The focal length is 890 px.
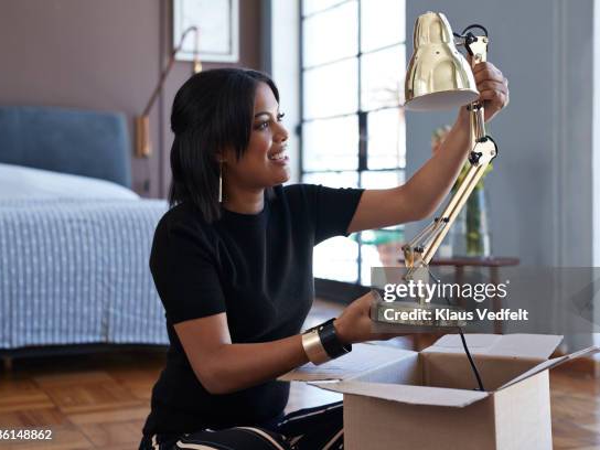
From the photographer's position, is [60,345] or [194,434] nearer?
[194,434]

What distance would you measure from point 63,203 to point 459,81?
103 inches

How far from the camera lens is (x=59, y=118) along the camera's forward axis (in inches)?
194

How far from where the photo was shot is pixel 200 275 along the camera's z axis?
4.26 ft

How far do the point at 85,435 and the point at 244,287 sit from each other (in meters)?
1.10

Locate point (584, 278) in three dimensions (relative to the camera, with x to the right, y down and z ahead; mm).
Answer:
(333, 63, 1044)

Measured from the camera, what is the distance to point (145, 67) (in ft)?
17.2

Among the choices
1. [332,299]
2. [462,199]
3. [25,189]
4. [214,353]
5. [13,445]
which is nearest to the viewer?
[462,199]

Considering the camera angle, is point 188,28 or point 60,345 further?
point 188,28

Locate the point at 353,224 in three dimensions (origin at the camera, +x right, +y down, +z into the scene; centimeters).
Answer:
(10, 0, 159)

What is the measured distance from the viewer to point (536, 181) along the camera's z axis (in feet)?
10.5

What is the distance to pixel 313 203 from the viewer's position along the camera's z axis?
1582mm

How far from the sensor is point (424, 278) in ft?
3.18

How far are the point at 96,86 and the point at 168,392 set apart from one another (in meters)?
3.99

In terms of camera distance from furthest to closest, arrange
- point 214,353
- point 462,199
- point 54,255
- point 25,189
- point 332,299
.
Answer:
point 332,299 → point 25,189 → point 54,255 → point 214,353 → point 462,199

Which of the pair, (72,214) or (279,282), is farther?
(72,214)

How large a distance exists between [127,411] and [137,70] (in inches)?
121

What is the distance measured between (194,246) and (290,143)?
4185mm

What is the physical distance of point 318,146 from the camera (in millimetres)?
5343

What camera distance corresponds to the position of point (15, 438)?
7.45ft

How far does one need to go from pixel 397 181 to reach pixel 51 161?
74.9 inches

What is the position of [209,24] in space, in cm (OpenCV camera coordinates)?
(-55, -121, 539)

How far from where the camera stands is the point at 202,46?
5.37 meters
